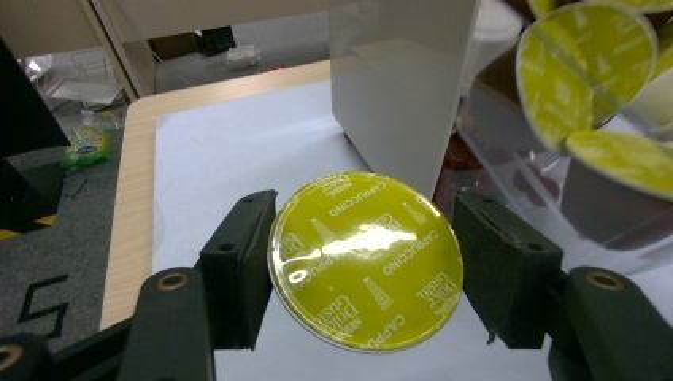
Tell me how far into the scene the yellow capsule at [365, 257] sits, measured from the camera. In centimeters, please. I'd estimate 8.9 centimeters.
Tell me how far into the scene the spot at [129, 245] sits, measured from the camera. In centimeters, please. I'd estimate 27.4 centimeters.
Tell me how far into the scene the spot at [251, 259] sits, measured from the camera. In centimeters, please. I'd estimate 7.5 centimeters.
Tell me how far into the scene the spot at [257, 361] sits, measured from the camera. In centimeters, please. I'd estimate 19.0 centimeters.
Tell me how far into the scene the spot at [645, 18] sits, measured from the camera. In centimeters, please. I'd estimate 13.8 centimeters.
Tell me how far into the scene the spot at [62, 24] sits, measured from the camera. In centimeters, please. I'd estimate 127.2 centimeters.
